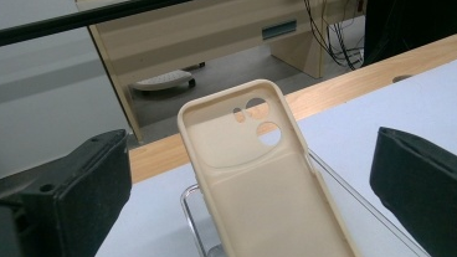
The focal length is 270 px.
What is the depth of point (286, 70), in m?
1.896
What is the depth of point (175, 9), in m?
1.216
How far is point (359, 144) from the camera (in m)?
0.302
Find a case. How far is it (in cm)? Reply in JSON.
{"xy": [283, 235], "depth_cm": 17.8}
